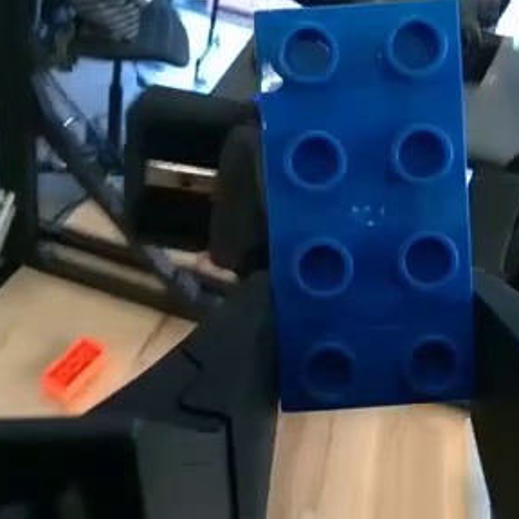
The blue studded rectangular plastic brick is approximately 3.1 centimetres in width.
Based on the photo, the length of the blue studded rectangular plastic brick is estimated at 6.3 centimetres.
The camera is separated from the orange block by 59.4 centimetres.
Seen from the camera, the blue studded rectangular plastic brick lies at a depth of 9.2 centimetres.
